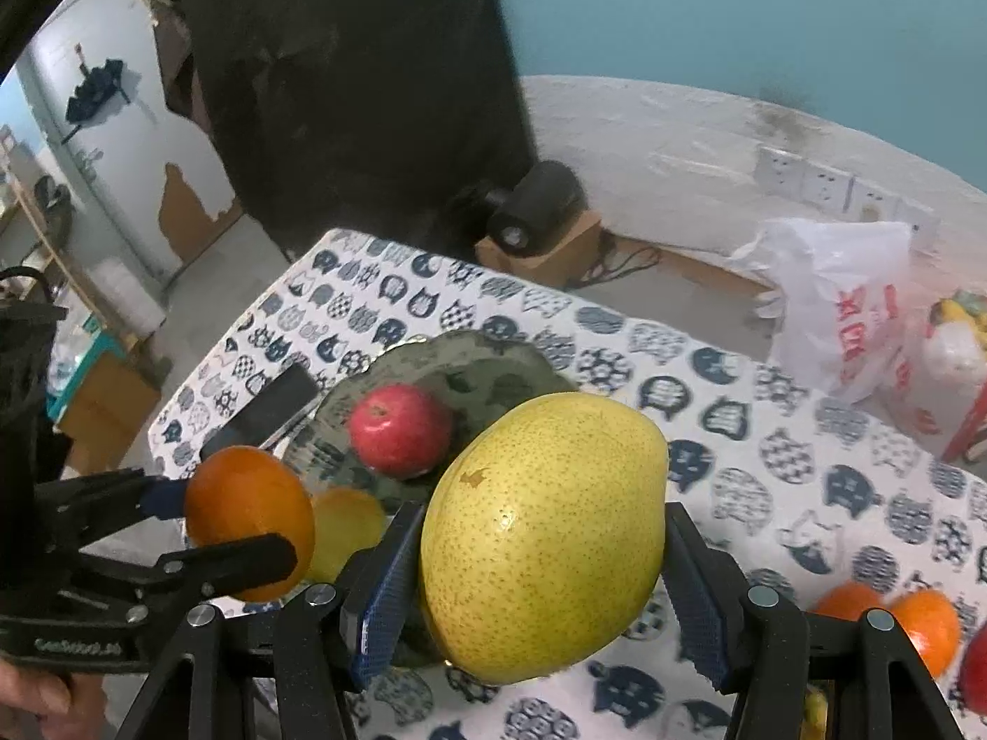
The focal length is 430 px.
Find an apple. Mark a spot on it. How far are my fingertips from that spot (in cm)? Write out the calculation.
Where the fingertips would meet: pixel (544, 521), depth ≈ 12.9 cm
Apple: pixel (398, 427), depth ≈ 28.3 cm
Forward = object depth - fingertip depth = 28.3 - 12.9 = 15.4 cm
Right of the fingertips ≈ -9.8 cm
Down from the fingertips ≈ -1.9 cm
Total distance = sqrt(forward^2 + right^2 + down^2) = sqrt(15.4^2 + (-9.8)^2 + (-1.9)^2) = 18.4 cm
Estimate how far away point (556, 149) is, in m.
0.835
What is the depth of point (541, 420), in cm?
9.7
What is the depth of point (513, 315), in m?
0.363
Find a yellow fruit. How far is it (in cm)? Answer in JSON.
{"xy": [542, 544], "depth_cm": 7.9}
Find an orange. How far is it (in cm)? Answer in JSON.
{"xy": [243, 494], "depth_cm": 13.1}
